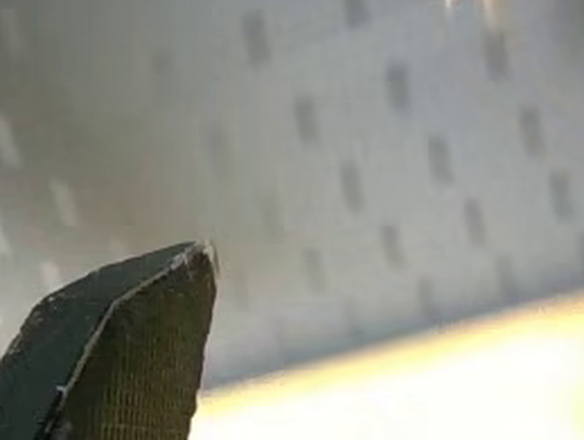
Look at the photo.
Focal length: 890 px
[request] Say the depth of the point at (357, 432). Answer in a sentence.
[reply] The distance from the camera to the point at (357, 432) is 0.269 m.
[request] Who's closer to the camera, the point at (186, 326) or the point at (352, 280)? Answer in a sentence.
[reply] Of the point at (186, 326) and the point at (352, 280), the lower depth value goes to the point at (186, 326).
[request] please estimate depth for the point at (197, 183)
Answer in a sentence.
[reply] The camera sees the point at (197, 183) at a depth of 0.269 m.
